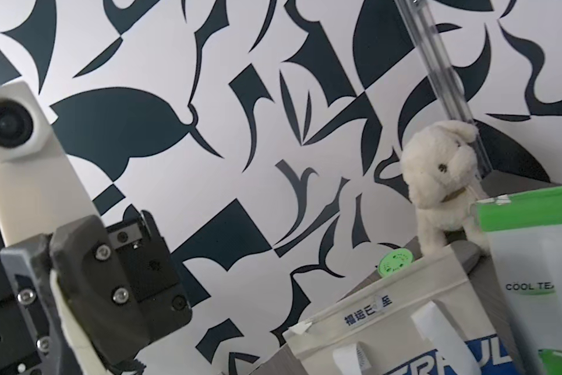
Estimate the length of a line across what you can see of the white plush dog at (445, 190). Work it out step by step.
Actual size ≈ 12.1 cm
Edge pixels: (409, 196), (479, 185)
Size in pixels = sqrt((479 - 409)^2 + (196 - 185)^2) = 71 px
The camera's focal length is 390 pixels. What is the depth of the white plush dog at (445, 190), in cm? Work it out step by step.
Distance from the camera = focal length * actual size / size in pixels = 390 * 12.1 / 71 = 66.5 cm
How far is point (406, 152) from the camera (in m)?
0.659
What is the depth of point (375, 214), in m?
0.872
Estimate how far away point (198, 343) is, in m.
0.864
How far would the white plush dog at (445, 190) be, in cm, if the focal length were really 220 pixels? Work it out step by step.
Distance from the camera = focal length * actual size / size in pixels = 220 * 12.1 / 71 = 37.5 cm
